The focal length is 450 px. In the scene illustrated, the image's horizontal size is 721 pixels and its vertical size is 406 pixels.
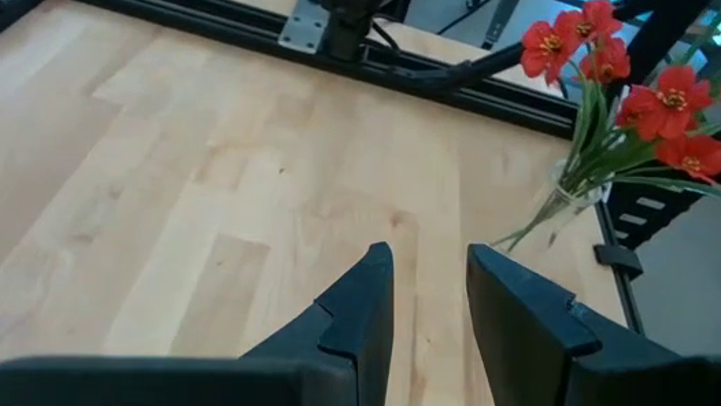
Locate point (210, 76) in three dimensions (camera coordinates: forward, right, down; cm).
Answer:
(54.1, -17.9, -15.2)

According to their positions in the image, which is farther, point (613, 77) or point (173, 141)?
point (173, 141)

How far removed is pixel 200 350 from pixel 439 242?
243mm

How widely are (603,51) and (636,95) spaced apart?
0.103 ft

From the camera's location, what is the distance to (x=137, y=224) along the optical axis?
0.401m

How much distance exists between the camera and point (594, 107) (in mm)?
279

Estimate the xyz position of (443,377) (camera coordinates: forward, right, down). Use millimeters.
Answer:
(371, 70, 147)

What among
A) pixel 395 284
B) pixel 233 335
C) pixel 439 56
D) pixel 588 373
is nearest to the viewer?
pixel 588 373

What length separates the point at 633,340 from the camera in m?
0.060

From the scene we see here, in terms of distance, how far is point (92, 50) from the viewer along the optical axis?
52.5cm

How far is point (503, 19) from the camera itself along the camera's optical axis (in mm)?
2159

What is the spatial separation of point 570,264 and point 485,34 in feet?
6.629

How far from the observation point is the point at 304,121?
528 millimetres

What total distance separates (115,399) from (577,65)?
28.5 cm

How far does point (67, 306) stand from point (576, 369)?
0.387m

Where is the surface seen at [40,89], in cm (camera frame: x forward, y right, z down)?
(47.2, -32.8, -11.7)

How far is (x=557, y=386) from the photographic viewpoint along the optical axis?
60 mm

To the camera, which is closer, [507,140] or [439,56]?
[507,140]

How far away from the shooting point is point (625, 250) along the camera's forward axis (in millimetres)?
501

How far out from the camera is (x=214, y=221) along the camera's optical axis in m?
0.419

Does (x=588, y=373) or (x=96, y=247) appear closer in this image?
(x=588, y=373)

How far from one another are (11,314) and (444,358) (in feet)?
1.091

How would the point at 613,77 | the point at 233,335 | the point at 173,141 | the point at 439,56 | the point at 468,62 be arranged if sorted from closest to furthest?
the point at 613,77
the point at 233,335
the point at 173,141
the point at 468,62
the point at 439,56
